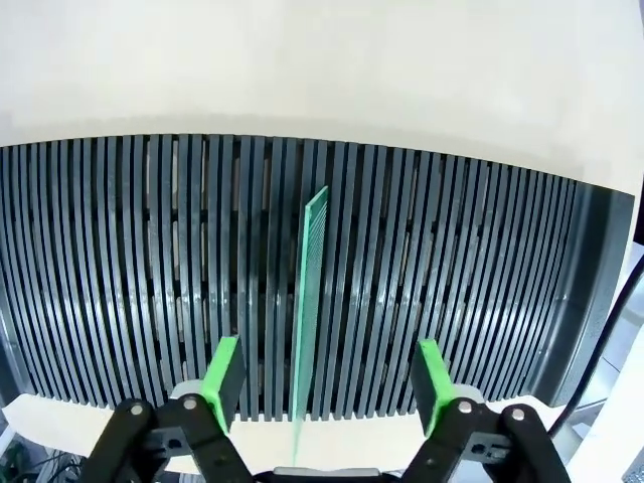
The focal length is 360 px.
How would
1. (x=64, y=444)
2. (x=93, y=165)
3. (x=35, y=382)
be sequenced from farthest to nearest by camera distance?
(x=64, y=444)
(x=35, y=382)
(x=93, y=165)

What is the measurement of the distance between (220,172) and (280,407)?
0.150 m

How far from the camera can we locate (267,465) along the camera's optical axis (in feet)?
0.852

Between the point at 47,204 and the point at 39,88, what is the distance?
0.078 meters

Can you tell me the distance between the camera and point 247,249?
0.618 ft

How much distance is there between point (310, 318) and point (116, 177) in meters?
0.132

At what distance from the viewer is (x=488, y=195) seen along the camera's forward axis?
7.75 inches

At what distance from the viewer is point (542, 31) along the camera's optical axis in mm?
190

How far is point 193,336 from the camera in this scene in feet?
0.651

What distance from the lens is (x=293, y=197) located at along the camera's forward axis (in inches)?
7.26

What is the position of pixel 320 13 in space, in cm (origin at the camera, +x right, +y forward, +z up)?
(-0.1, 17.4, 13.5)

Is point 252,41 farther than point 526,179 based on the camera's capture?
No

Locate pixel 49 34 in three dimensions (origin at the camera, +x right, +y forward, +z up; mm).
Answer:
(-171, 148, 137)

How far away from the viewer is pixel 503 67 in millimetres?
196

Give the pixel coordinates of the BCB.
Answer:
[310,303]

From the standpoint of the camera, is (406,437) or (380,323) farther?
(406,437)

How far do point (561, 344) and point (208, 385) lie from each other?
256mm

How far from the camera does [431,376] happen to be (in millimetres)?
115
